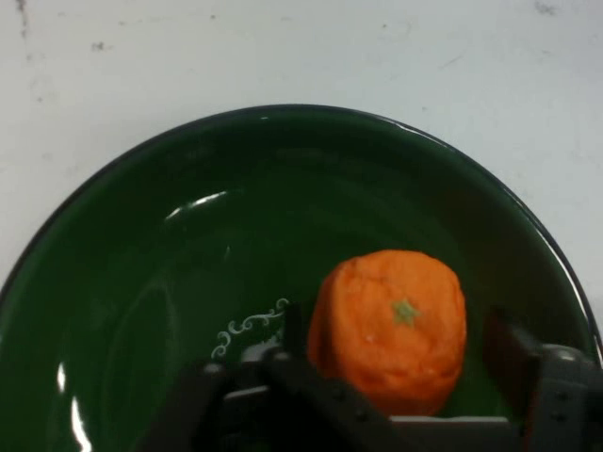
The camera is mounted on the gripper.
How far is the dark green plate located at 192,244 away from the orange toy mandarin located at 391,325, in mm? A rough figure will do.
Around 100 millimeters.
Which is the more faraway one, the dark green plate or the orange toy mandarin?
The dark green plate is the farther one.
